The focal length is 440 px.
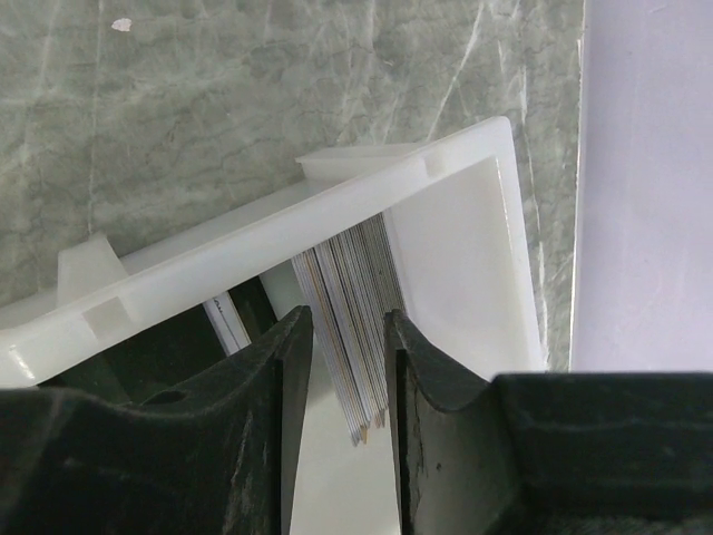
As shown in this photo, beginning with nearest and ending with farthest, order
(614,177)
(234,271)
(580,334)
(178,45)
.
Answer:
(234,271) < (178,45) < (614,177) < (580,334)

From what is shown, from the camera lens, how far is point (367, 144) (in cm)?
20.2

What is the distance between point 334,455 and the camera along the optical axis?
0.21m

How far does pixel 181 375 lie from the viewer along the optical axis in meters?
0.15

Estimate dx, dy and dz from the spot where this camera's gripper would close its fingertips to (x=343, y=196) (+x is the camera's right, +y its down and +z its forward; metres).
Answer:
(-0.002, -0.034, -0.041)

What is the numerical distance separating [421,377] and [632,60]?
1.098 feet

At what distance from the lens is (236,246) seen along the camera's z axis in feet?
0.32

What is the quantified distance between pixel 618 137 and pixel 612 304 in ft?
0.45

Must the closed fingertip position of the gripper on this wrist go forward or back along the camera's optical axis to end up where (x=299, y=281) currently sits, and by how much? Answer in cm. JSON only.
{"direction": "forward", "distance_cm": 1.9}

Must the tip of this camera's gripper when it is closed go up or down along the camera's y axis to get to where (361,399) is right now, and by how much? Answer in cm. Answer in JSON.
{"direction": "down", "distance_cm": 4.4}

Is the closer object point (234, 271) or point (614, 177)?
point (234, 271)

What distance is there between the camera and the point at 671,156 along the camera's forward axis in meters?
0.30

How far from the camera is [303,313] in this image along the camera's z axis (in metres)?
0.14

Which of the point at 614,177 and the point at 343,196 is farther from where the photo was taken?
the point at 614,177

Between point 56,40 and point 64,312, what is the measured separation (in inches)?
3.94

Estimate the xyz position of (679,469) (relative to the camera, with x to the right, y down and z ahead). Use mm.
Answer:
(22, 14, 30)

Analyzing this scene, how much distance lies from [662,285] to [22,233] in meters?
0.39

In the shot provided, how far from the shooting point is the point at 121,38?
0.466 feet

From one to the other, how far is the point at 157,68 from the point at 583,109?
10.47 inches

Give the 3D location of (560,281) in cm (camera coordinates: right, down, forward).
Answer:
(14.2, 1.2, 31.7)

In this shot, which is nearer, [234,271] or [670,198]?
[234,271]

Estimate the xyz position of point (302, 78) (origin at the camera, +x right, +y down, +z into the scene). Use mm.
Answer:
(-26, -76, 179)

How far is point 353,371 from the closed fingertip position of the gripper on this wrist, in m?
0.05

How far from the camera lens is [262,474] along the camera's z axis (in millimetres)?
85

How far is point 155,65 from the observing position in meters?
0.15

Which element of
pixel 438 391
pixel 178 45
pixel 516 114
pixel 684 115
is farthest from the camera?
pixel 684 115

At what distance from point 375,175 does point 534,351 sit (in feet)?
0.33
